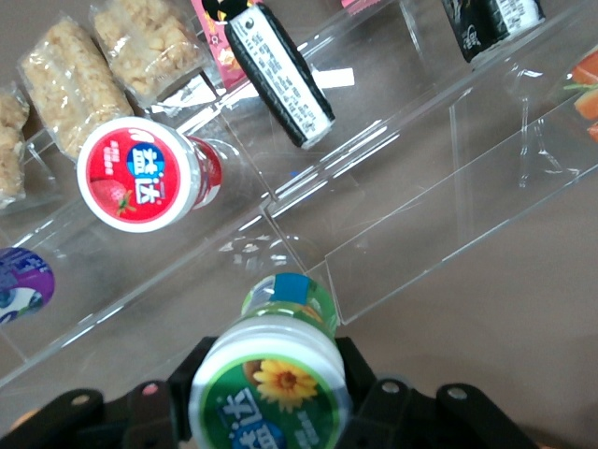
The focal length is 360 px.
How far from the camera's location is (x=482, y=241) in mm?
344

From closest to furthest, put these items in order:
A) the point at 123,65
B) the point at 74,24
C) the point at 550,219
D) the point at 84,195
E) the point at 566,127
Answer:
the point at 84,195 → the point at 566,127 → the point at 123,65 → the point at 74,24 → the point at 550,219

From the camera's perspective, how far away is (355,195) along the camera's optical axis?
0.34m

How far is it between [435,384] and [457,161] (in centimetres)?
22.5

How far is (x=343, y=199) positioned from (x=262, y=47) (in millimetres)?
174

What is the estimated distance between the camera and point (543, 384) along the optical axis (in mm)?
363

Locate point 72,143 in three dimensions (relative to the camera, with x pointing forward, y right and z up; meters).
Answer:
(0.290, -0.187, 0.066)

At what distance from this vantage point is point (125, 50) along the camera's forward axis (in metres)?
0.28

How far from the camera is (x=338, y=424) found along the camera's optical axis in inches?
4.48

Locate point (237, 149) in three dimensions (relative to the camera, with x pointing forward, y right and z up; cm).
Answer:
(33.3, -6.0, 7.0)

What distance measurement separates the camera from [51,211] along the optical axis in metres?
0.34

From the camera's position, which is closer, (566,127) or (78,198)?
(566,127)

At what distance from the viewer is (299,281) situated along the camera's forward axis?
17.8 cm

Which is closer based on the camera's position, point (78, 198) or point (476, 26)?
point (476, 26)

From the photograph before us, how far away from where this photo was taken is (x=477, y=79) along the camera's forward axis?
188 millimetres

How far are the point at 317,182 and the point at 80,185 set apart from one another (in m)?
0.12

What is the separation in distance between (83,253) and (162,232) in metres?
0.08

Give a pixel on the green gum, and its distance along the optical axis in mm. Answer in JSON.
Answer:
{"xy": [271, 393], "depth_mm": 114}
